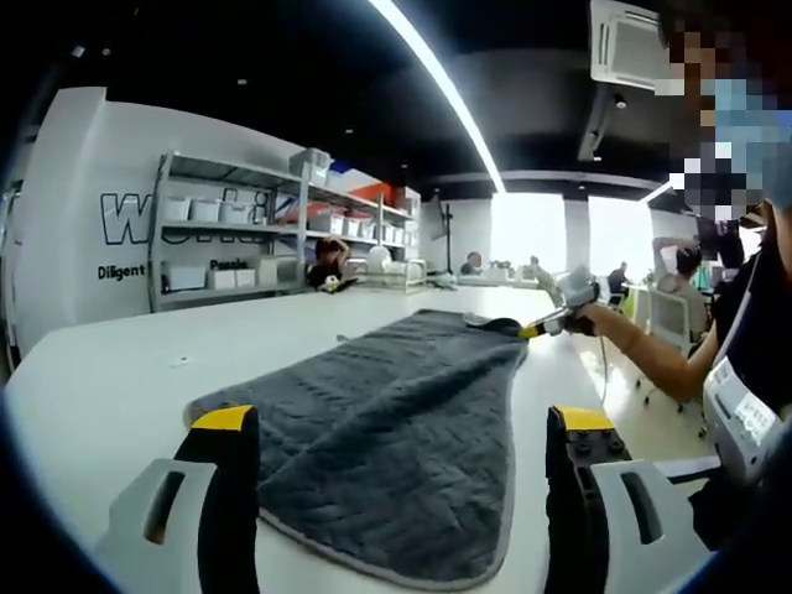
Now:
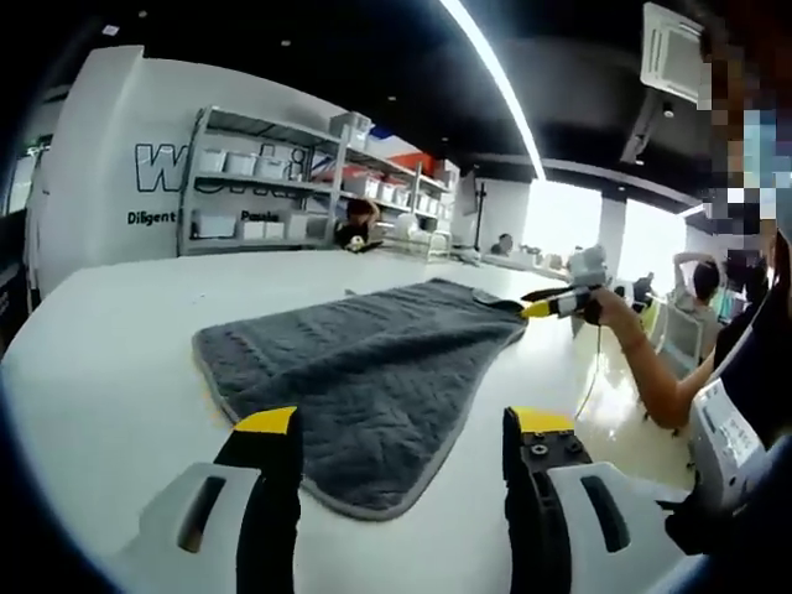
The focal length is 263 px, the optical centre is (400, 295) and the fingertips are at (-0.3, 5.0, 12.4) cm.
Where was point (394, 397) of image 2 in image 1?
[436, 451]
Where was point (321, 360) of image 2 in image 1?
[345, 425]
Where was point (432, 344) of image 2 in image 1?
[452, 384]
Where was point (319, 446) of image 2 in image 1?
[384, 527]
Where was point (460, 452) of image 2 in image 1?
[520, 485]
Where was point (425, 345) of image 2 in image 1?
[446, 387]
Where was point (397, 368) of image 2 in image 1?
[425, 417]
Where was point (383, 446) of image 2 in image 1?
[454, 510]
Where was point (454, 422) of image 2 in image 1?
[506, 460]
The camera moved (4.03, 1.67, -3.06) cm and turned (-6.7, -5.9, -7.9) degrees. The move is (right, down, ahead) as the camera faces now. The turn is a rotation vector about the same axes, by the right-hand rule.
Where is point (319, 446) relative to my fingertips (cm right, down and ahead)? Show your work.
In image 1: (384, 527)
Lens distortion: noticeable, but triangulation still works here
Corrected for the turn = (384, 527) rotated by (6.7, 5.9, 7.9) degrees = (384, 474)
Disparity in x = 384 - 319 = 65 px
Pixels from centre = 384 - 400 = -16 px
Depth = (focal length * move right - pixels from centre * move ahead) / disparity = (263 * 4.03 - (-16) * (-3.06)) / 65 = (1059.89 - 48.96) / 65 = 1010.93 / 65 = 15.6 cm
Right of the camera: about -5.6 cm
Down from the camera: about 10.6 cm
Offset = (right, down, depth) - fingertips = (-5.6, 10.6, 15.6) - (-0.3, 5.0, 12.4) = (-5.3, 5.6, 3.2) cm
Would the fingertips close on that exact spot? no
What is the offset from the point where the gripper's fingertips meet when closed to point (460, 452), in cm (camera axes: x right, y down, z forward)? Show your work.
In image 1: (520, 485)
Lens distortion: too large to triangulate
Estimated depth: about 17.5 cm
Right of the camera: about 4.7 cm
Down from the camera: about 12.2 cm
Offset = (right, down, depth) - fingertips = (4.7, 12.2, 17.5) - (-0.3, 5.0, 12.4) = (5.0, 7.2, 5.1) cm
Would the fingertips close on that exact spot? no
